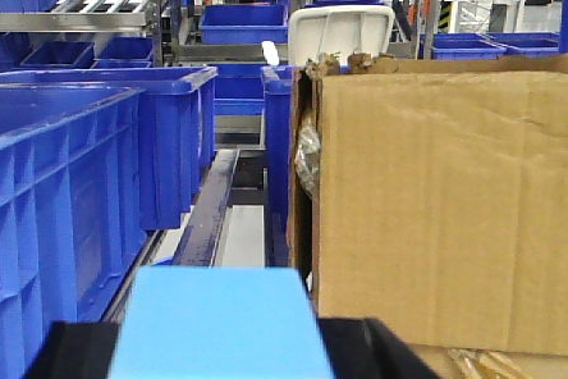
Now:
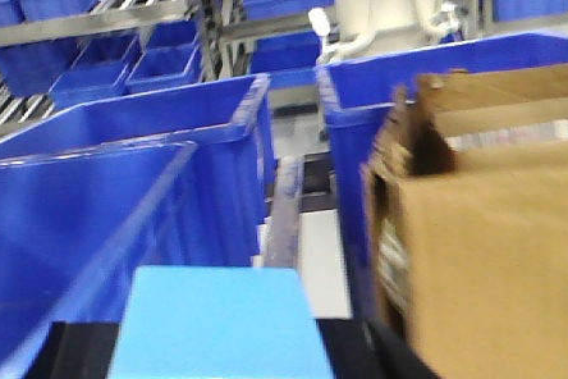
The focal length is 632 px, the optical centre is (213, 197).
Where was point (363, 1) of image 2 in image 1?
[314, 40]
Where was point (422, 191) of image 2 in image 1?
[340, 84]
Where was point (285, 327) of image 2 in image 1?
on the gripper
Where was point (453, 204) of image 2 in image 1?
[364, 97]
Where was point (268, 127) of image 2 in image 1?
[210, 113]
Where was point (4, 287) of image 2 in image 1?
out of view
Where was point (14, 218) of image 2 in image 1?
out of view
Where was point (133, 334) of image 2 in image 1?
on the gripper
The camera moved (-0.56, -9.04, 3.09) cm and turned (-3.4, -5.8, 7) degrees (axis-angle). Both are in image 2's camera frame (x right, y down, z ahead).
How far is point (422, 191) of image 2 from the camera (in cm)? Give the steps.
Same point in image 1: (340, 84)
Lens distortion: small
With the camera's turn undone = (340, 84) rotated by (3.4, 5.8, -7) degrees = (392, 22)
Disparity in y = 22 − 191 = -169 px
Pixels from centre = 22 − 197 = -175 px
Depth = (focal length × move down − pixels from centre × move ahead) / disparity = (632 × (-9.04) − (-175) × 3.09) / (-169) = (-5713.28 − (-540.75)) / (-169) = -5172.53 / (-169) = 30.6 cm
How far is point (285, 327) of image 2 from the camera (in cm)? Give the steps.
Same point in image 1: it moves with the camera, so can't triangulate
Depth by eye ≈ 9.5 cm
